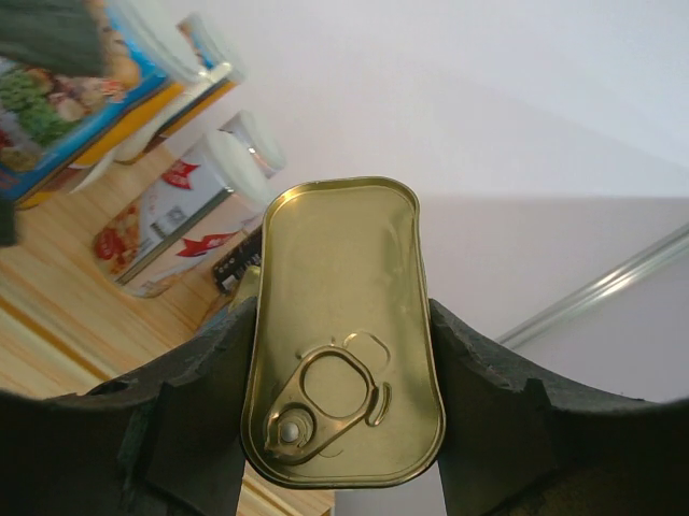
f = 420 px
Input: From the camera, how far is the spot at pixel (352, 43)?
A: 48 inches B: 22 inches
Output: B
Input: From the camera, how far is the spot at pixel (357, 306)?
A: 5 inches B: 2 inches
Output: A
Input: From the camera, how far is the spot at pixel (430, 127)?
A: 14 inches B: 4 inches C: 24 inches D: 8 inches
Output: C
Input: From the camera, how far is the spot at pixel (280, 94)?
A: 43 inches B: 23 inches
Output: B
Input: From the camera, how far is the spot at pixel (610, 350)?
A: 44 inches B: 27 inches
Output: B
Input: From the camera, how far is the spot at pixel (324, 165)?
A: 25 inches B: 109 inches C: 53 inches D: 12 inches
Output: A
Input: Checking: how far is the spot at pixel (280, 94) from the spot at pixel (357, 306)?
A: 21 inches B: 108 inches C: 36 inches D: 63 inches
Output: A
